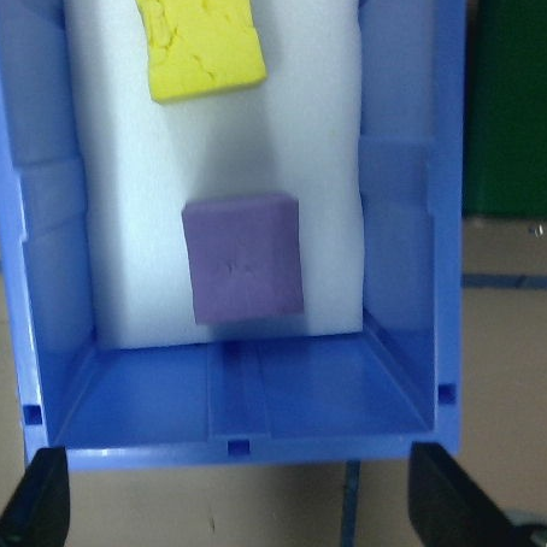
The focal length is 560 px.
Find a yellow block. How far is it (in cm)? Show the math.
Location: (196, 28)
Opposite edges: (146, 36), (252, 16)
Size in pixels = √((252 - 146)² + (36 - 16)²) = 108 px
True size ≈ 5.3 cm
Depth = focal length × true size / size in pixels = 560 × 5.3 / 108 = 27.5 cm
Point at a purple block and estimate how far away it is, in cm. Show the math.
Location: (245, 258)
Opposite edges: (238, 195), (252, 319)
Size in pixels = √((252 - 238)² + (319 - 195)²) = 125 px
True size ≈ 6.7 cm
Depth = focal length × true size / size in pixels = 560 × 6.7 / 125 = 30.0 cm
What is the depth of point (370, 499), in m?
0.418
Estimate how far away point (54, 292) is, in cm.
28.7
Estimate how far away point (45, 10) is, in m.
0.298
